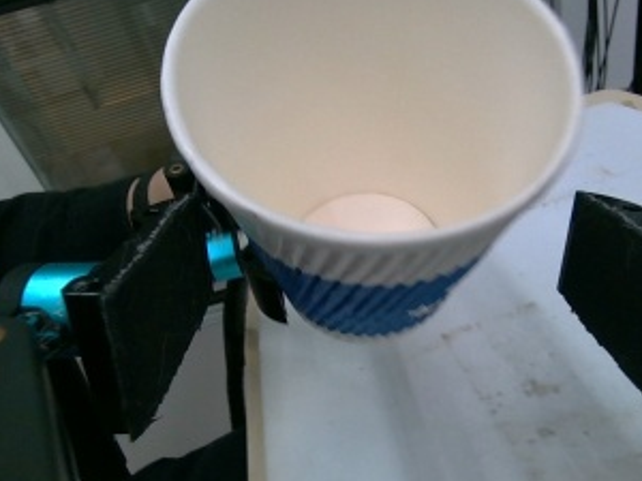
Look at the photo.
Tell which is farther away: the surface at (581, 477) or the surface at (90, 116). The surface at (90, 116)
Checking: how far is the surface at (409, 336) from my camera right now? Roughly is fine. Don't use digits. Thirty-five centimetres
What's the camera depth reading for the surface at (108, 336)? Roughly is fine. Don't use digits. Seven centimetres
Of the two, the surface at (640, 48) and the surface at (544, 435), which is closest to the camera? The surface at (544, 435)
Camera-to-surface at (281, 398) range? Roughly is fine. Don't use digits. Thirty-three centimetres
